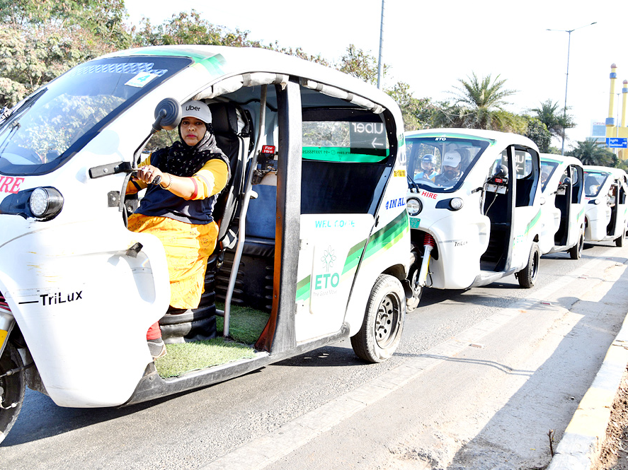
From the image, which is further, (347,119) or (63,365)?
(347,119)

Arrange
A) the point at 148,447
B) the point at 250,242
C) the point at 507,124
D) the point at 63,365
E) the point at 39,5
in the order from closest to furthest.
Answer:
the point at 63,365, the point at 148,447, the point at 250,242, the point at 39,5, the point at 507,124

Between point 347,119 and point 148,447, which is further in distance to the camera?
point 347,119

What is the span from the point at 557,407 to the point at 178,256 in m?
2.87

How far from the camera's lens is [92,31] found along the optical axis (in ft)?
78.5

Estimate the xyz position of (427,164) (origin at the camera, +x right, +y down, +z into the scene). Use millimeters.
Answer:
(1362, -852, 7755)

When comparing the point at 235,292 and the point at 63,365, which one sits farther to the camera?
the point at 235,292

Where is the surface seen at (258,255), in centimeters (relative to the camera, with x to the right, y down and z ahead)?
(-42, 15, 478)

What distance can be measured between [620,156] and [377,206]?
3017 inches

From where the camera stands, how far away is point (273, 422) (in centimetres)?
394

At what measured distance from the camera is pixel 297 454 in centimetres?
352

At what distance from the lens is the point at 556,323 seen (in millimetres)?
7352

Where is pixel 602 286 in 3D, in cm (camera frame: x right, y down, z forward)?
(457, 82, 1030)

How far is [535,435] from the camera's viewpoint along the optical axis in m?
4.03

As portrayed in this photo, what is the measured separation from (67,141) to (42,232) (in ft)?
1.80

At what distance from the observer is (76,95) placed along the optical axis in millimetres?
3471

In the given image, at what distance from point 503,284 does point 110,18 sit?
70.1 ft

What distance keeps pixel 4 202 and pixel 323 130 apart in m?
3.19

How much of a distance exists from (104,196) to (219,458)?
152 centimetres

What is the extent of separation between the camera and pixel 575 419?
4055 mm

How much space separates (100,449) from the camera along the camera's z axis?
3405 mm

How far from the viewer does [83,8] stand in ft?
78.6

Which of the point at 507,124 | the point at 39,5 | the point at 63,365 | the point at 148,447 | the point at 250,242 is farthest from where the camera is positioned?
the point at 507,124
